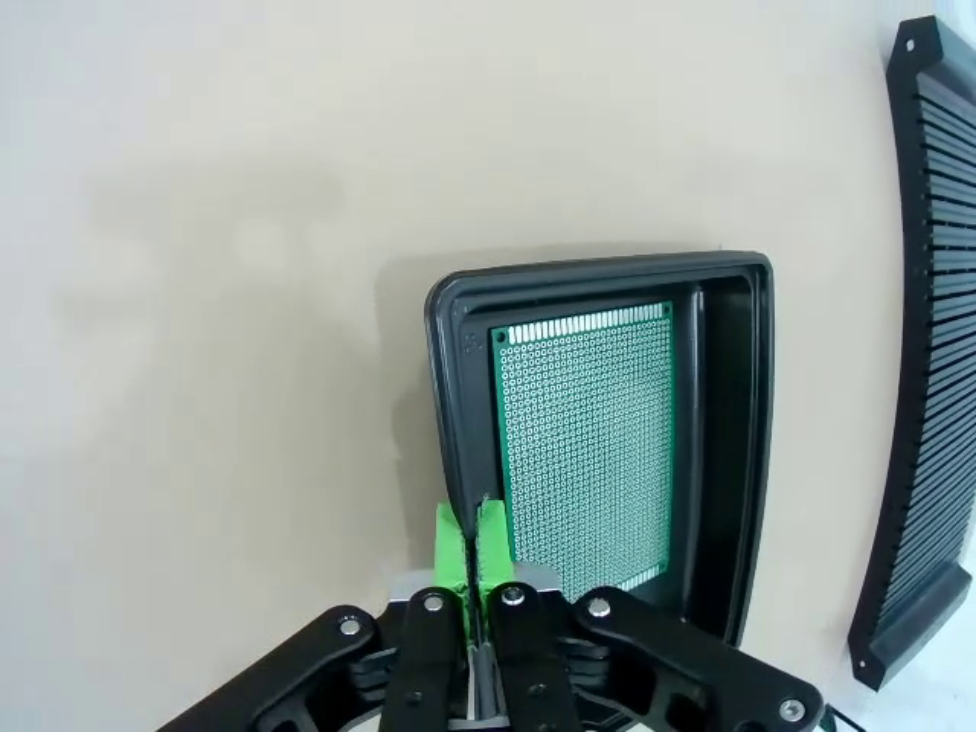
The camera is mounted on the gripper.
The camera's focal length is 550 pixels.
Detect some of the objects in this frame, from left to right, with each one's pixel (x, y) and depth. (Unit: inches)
- green perforated circuit board: [586, 403]; 6.9 in
- black slotted plastic part: [914, 580]; 12.6 in

